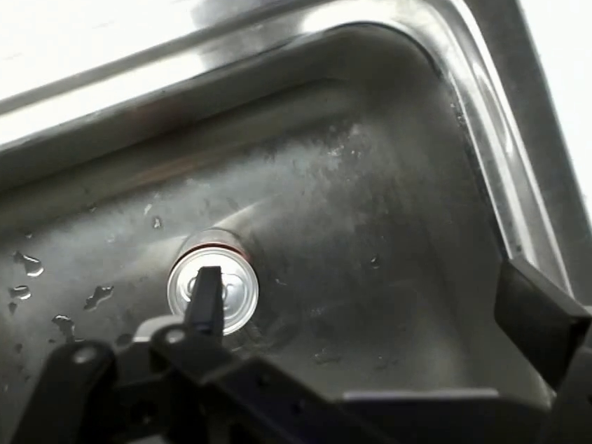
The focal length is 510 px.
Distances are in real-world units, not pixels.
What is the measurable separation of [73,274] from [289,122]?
0.658 feet

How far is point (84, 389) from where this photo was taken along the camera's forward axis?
0.094 meters

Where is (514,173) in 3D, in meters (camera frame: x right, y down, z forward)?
(0.123, -0.027, 0.299)

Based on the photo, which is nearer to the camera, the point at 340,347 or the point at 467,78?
the point at 467,78

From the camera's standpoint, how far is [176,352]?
0.354 ft

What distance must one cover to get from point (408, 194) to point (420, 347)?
4.93 inches

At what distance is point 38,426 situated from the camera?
85mm

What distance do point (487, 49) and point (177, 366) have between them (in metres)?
0.257

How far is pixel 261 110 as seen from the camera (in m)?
0.390

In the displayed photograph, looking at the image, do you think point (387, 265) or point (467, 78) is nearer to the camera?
point (467, 78)

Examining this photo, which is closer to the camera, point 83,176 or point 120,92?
point 120,92

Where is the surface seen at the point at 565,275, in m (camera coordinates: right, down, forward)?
(0.155, 0.031, 0.306)

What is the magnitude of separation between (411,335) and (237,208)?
174 mm

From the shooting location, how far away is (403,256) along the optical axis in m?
0.415

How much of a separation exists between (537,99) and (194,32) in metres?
0.192

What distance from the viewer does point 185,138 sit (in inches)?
15.18

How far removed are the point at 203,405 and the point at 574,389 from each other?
67mm

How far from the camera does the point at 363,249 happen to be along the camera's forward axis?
0.412 meters

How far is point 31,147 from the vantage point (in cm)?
26.4

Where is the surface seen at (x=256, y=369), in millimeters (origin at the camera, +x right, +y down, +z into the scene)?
(-8, 28, 96)

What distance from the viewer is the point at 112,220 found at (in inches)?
14.98
